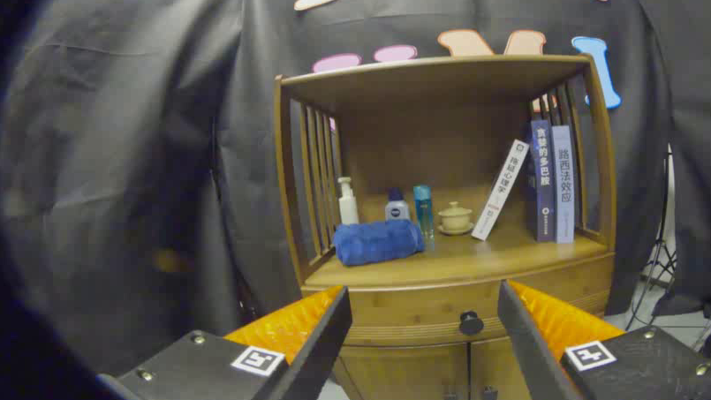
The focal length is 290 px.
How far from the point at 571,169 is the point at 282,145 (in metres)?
0.510

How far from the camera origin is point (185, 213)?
71.5 centimetres

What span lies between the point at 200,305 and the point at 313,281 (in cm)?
53.7

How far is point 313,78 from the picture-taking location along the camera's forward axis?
440mm

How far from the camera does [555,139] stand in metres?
0.418

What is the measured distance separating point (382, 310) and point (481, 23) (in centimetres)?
92.4

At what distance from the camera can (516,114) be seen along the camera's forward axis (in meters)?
0.658

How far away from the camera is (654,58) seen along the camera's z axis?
504 millimetres

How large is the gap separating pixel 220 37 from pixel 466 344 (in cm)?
112.3

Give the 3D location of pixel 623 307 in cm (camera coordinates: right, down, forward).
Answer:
(109.2, 59.4, 76.1)

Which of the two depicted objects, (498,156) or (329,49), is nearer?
(498,156)

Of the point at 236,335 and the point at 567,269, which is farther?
the point at 567,269

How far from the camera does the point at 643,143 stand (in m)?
0.591

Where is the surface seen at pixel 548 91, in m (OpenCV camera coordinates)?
(0.433, -0.289, 0.514)

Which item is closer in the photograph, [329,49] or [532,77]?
[532,77]

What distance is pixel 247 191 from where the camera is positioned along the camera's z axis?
0.815 m

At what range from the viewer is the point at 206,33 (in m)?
0.670

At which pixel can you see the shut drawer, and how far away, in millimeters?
(465,312), 412 millimeters
